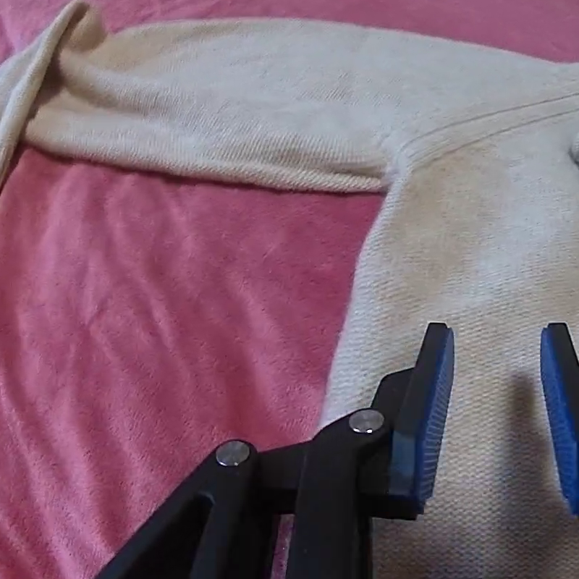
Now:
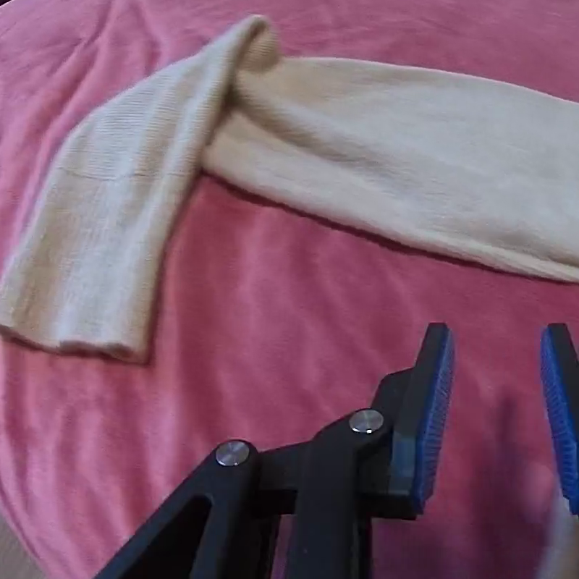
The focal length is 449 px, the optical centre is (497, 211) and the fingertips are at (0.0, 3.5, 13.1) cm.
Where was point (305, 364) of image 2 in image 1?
[86, 298]
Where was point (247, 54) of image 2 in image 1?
[70, 35]
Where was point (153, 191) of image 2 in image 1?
out of view
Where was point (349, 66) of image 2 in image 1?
[163, 30]
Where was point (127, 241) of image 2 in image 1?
out of view
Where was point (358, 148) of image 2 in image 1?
[155, 97]
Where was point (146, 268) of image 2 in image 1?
out of view
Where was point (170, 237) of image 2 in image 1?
out of view
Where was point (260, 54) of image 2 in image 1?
[82, 34]
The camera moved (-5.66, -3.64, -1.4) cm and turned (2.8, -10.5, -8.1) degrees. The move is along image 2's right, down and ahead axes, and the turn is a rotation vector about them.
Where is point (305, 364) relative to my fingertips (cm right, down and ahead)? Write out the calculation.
Same point in image 1: (86, 298)
Lens distortion: too large to triangulate
Depth ≈ 13.9 cm
Right of the camera ≈ -6.7 cm
Down from the camera ≈ 5.3 cm
From the fingertips = (right, down, depth) - fingertips = (-6.7, 5.3, 13.9) - (0.0, 3.5, 13.1) = (-6.7, 1.8, 0.8) cm
Is that point where the fingertips would close? no
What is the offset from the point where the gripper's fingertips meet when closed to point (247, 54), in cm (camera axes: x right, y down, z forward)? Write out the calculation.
Same point in image 1: (70, 35)
Lens distortion: too large to triangulate
Depth ≈ 21.0 cm
Right of the camera ≈ -13.9 cm
Down from the camera ≈ -8.7 cm
From the fingertips = (right, down, depth) - fingertips = (-13.9, -8.7, 21.0) - (0.0, 3.5, 13.1) = (-13.9, -12.2, 7.9) cm
Is that point where the fingertips would close? no
